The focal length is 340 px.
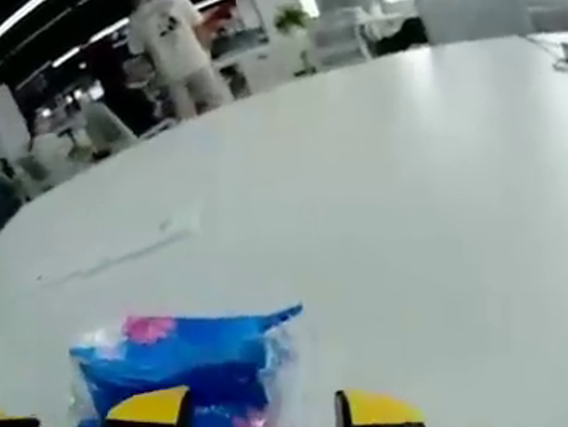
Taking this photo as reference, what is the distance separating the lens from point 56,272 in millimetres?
366

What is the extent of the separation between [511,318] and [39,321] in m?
0.411

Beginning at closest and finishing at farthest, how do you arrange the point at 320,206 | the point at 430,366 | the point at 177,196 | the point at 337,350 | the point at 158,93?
the point at 430,366 < the point at 337,350 < the point at 320,206 < the point at 177,196 < the point at 158,93

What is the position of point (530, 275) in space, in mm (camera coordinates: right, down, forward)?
(147, 32, 161)

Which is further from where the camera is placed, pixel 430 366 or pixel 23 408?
pixel 23 408

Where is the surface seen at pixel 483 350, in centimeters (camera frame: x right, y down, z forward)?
(10.0, 6.5, 13.7)

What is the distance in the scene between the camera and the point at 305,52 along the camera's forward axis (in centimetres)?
279.6

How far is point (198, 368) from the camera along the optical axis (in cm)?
14.3

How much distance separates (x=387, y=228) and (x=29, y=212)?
0.973 m

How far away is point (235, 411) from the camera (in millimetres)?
145

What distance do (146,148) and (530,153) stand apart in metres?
0.784

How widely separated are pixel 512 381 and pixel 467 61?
682 mm

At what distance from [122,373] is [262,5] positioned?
18.097ft

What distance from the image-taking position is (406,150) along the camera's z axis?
333 millimetres

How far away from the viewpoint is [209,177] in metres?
0.441

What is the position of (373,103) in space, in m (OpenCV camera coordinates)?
(0.138, -0.170, 0.492)

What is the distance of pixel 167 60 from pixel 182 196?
87.12 inches

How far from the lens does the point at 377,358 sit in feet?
0.513

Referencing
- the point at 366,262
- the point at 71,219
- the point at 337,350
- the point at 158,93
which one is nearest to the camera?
the point at 337,350

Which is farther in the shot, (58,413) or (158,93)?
(158,93)

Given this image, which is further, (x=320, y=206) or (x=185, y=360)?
(x=320, y=206)

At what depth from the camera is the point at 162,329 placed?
16.6 cm

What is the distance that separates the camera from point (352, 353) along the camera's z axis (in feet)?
0.538
